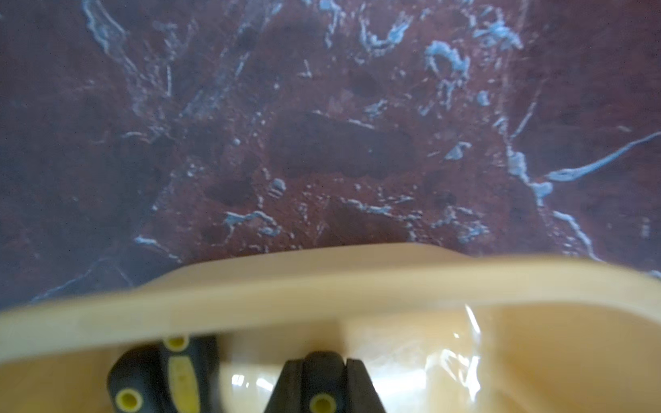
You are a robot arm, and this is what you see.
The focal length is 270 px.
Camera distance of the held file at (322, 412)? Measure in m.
0.075
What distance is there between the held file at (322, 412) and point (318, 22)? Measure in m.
0.116
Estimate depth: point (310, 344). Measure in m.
0.100
